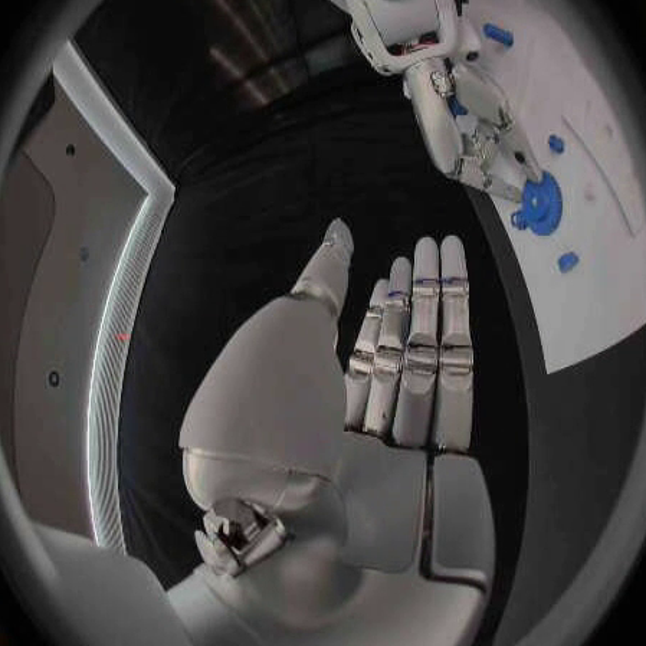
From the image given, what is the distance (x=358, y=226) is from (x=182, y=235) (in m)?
1.092

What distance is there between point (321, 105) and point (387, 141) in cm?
58.1

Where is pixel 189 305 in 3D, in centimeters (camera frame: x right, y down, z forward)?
(-64.3, -6.3, 80.8)

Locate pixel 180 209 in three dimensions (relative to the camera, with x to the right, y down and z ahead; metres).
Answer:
(-1.058, -0.668, 1.121)

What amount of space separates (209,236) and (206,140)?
2.335 ft

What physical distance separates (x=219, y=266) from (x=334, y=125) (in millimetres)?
977

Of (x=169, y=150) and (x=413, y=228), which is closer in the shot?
(x=413, y=228)

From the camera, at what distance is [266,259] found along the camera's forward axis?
779 millimetres

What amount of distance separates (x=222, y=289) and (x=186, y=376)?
1.118 ft

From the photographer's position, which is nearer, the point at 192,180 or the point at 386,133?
the point at 386,133

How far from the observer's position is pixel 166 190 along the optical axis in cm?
108.9

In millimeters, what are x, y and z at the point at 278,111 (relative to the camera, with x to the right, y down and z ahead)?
(-307, -1167, 1018)

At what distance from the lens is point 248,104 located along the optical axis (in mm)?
908

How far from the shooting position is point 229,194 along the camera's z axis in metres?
1.001

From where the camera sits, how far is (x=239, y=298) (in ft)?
2.464

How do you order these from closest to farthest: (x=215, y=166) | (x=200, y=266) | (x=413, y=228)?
(x=413, y=228), (x=200, y=266), (x=215, y=166)

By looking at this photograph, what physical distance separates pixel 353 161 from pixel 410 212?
390mm

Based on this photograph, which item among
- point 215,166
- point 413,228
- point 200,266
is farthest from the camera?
point 215,166

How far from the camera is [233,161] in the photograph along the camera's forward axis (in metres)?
1.120

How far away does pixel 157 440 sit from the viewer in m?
0.632

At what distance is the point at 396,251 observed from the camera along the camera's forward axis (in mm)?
645

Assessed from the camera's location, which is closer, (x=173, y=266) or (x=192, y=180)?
(x=173, y=266)

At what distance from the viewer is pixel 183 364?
0.718 metres
